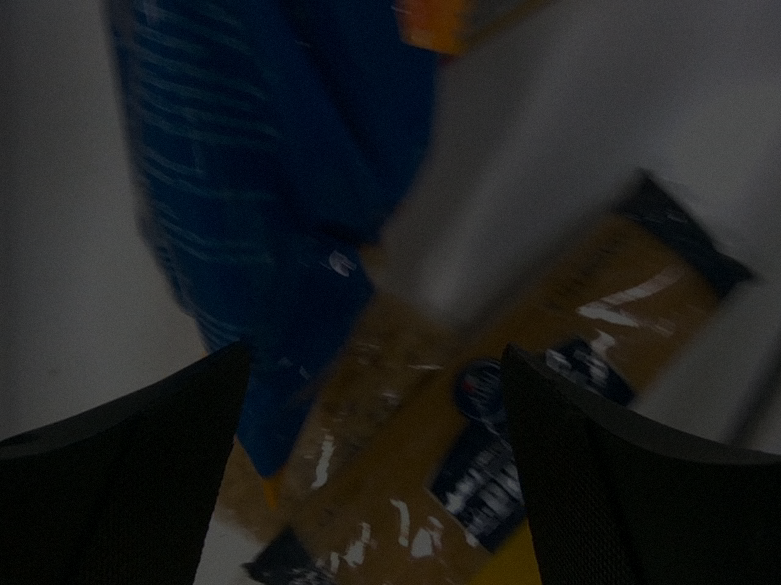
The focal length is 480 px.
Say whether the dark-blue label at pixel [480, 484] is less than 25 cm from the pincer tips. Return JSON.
{"value": true}
